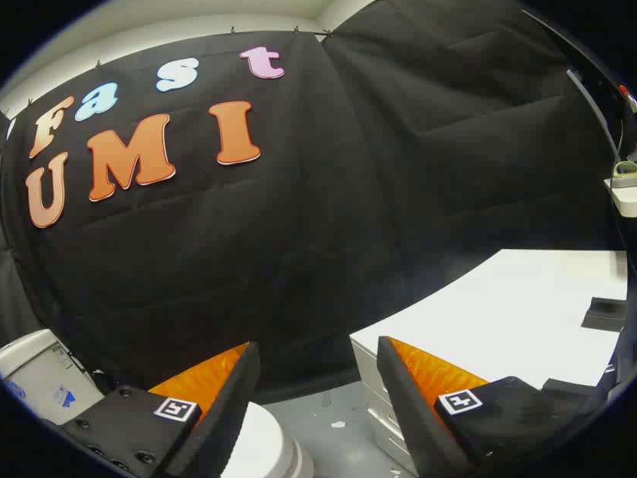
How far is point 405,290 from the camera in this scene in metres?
1.086

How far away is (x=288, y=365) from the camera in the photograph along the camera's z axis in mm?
980

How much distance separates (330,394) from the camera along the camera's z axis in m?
0.938

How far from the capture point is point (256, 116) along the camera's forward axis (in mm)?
977

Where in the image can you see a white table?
(509, 303)

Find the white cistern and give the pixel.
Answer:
(37, 376)

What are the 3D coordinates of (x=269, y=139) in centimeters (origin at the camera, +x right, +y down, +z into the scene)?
(-21.2, -49.7, 99.3)

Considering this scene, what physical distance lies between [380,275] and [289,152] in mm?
730

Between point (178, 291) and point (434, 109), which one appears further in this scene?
point (434, 109)

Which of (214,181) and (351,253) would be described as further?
(351,253)

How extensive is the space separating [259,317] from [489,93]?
152.4cm

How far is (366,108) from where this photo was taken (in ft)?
3.518

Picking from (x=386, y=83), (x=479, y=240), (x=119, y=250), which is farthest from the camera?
(x=386, y=83)

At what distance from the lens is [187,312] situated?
0.838 metres

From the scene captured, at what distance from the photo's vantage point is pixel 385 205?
42.75 inches

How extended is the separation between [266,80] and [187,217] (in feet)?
2.848

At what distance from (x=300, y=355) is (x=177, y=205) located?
0.876m

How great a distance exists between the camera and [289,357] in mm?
982

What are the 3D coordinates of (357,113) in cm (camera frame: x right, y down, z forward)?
(19.5, -70.8, 108.3)
